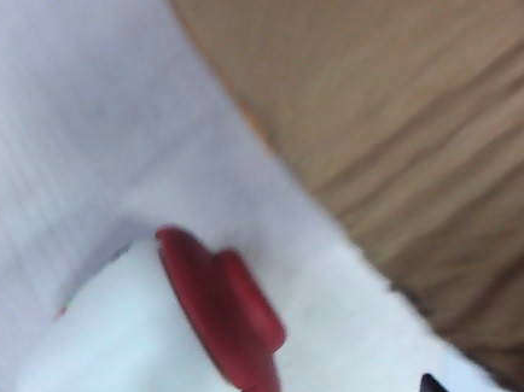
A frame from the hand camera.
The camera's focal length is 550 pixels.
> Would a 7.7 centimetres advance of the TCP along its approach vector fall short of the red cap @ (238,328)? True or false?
False
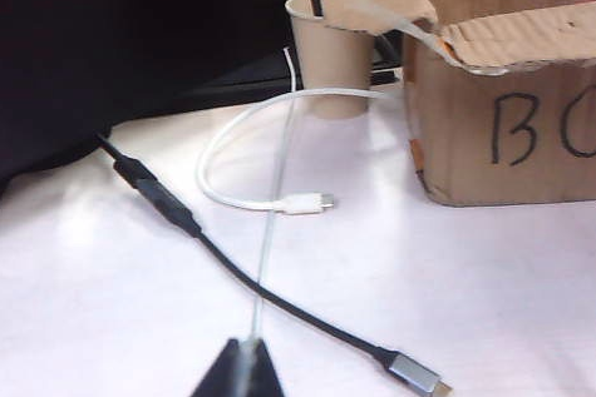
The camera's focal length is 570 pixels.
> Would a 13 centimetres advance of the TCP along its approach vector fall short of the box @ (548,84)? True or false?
True
